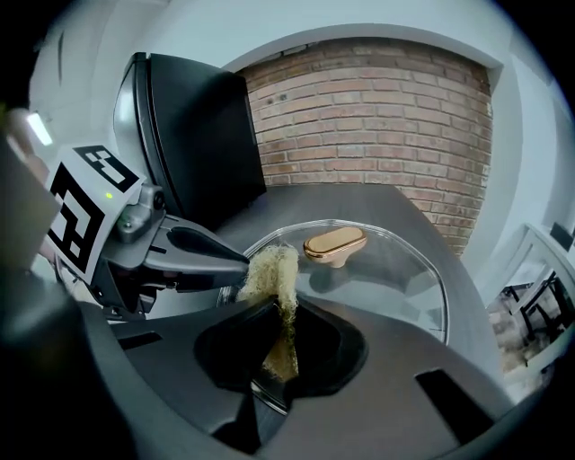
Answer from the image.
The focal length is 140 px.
the surface at (211, 129) z-depth ... 29 cm
distance from camera to the knob ... 13 cm
pixel of the scrubber ... (271, 274)
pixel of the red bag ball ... can't see any red bag ball
the surface at (375, 137) camera distance ... 45 cm
